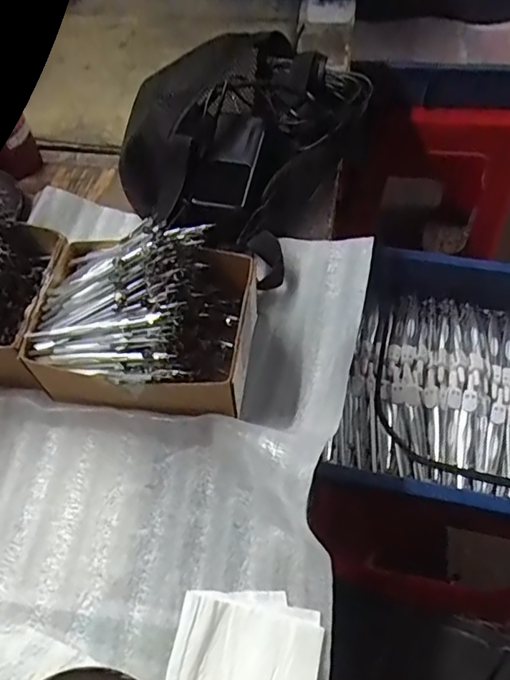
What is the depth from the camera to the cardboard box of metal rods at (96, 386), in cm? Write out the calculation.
Edges: (25, 336), (252, 336)
Real size parallel to the image plane ≈ 17.9 cm
Size in pixels = 252 - 25 = 227 px
Focal length ≈ 540 px
Depth = focal length * real size / size in pixels = 540 * 17.9 / 227 = 42.6 cm
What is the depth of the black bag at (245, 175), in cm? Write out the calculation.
Edges: (280, 32), (185, 226)
Real size parallel to the image plane ≈ 22.0 cm
Size in pixels = sqrt((280 - 185)^2 + (226 - 32)^2) = 216 px
Depth = focal length * real size / size in pixels = 540 * 22.0 / 216 = 55.0 cm
